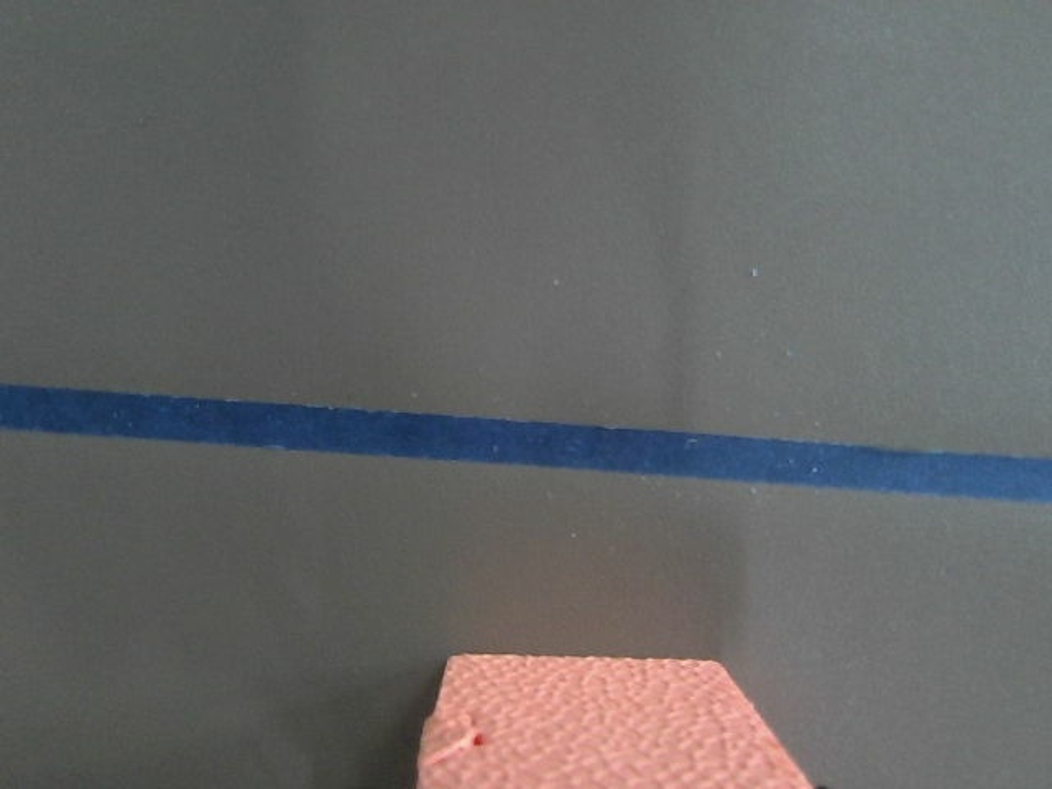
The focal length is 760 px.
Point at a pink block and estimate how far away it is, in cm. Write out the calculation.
Pixel: (520, 722)
Edges: (428, 721), (761, 721)
Span in the image = 761 - 428 = 333 px
Actual span ≈ 5.9 cm
Distance from the camera = focal length * actual span / span in the image = 760 * 5.9 / 333 = 13.5 cm
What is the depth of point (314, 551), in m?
0.164
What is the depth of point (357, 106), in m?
0.164
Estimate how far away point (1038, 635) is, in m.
0.166
